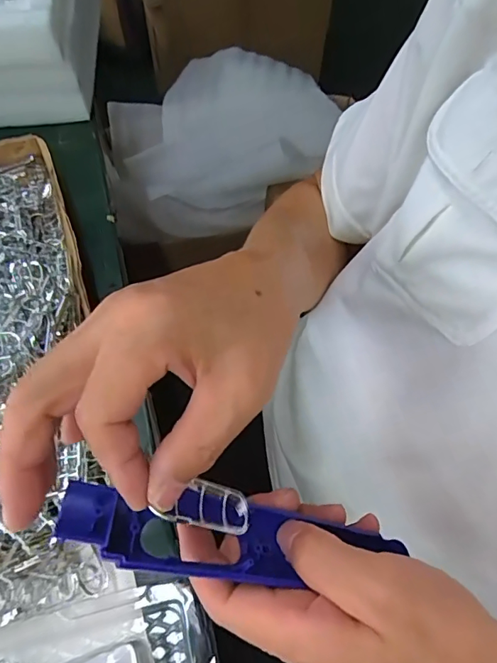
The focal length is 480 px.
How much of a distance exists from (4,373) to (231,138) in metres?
0.77

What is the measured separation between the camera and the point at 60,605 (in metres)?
0.32

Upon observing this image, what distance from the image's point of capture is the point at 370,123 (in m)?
0.34

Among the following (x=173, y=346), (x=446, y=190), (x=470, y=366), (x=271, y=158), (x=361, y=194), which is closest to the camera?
(x=173, y=346)

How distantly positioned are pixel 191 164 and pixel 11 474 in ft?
2.74

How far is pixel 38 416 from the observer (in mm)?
194

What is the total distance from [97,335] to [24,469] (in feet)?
0.20

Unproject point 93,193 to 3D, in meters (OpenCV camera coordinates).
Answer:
(-0.172, -0.153, 0.526)

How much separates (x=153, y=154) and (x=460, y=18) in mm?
860

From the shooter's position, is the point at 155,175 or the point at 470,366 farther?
the point at 155,175

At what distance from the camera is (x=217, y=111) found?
3.556 feet

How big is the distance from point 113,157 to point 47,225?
64.6cm

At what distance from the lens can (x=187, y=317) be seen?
191mm

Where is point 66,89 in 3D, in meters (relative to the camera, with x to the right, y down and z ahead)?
(-0.217, -0.289, 0.568)

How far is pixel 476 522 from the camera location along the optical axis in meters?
0.31

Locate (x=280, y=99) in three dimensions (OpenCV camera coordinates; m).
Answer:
(0.071, -0.523, 1.074)

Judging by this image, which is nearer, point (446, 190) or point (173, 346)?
point (173, 346)

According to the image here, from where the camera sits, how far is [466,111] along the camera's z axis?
0.24m

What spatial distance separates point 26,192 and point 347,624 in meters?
0.49

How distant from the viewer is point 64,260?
46.1 cm

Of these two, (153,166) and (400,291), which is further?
(153,166)

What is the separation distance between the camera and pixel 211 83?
114.4cm

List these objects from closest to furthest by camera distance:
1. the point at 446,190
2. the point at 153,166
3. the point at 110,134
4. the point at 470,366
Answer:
the point at 446,190, the point at 470,366, the point at 153,166, the point at 110,134
